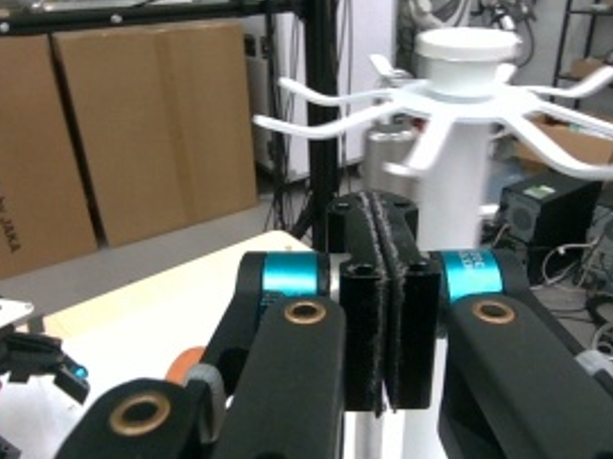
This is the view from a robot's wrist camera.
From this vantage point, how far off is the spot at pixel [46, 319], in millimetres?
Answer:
about 761 millimetres
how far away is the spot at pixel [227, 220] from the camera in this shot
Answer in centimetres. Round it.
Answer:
about 243 centimetres
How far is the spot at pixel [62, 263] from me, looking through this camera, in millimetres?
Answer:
about 2123 millimetres
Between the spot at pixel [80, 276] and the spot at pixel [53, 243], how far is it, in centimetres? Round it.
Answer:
about 20 centimetres
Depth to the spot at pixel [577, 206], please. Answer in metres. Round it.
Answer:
about 1.77 metres
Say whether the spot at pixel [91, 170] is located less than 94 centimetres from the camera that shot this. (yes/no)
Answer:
no
